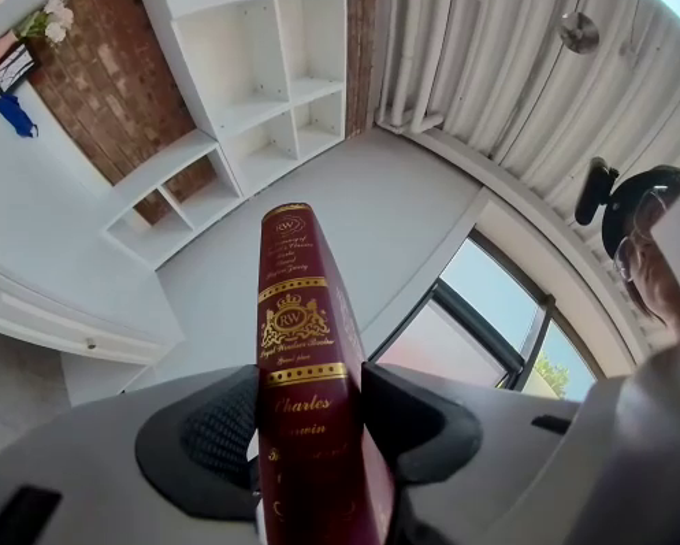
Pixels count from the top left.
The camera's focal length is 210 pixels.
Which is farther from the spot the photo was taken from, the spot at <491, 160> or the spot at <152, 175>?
The spot at <491, 160> is the farther one.
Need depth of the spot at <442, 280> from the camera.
About 4.3 ft.
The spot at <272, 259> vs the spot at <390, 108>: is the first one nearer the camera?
Yep.
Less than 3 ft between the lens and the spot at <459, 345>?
Nope.
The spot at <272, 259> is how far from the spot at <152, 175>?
That's roughly 2.4 ft.
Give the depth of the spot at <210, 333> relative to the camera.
It's about 2.8 ft away.
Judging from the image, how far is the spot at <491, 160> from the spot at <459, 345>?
Roughly 4.6 ft.
